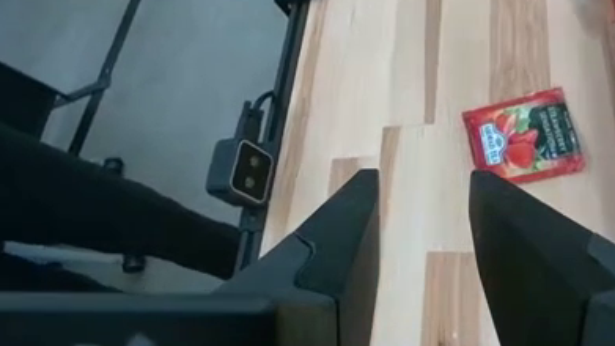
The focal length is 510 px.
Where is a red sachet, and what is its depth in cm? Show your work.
Location: (522, 136)
Edge pixels: (473, 155), (573, 127)
Apparent size = sqrt((573 - 473)^2 + (155 - 127)^2) = 104 px
Real size: about 7.3 cm
Distance = focal length * real size / apparent size = 510 * 7.3 / 104 = 35.8 cm
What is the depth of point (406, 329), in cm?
34.3
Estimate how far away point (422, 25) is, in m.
0.459
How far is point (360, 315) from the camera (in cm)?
7.6
